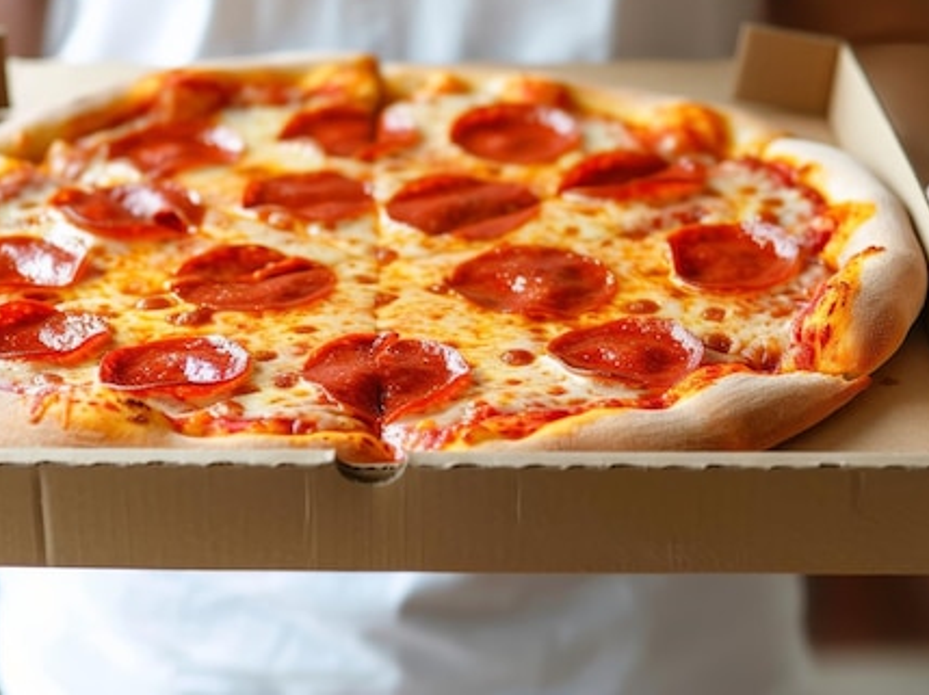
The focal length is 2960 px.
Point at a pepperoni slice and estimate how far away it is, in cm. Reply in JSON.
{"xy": [533, 282], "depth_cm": 87.5}
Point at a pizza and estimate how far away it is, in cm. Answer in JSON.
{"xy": [371, 271], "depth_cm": 89.4}
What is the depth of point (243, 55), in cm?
105.2
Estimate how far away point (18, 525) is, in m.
0.724
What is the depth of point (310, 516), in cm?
72.2
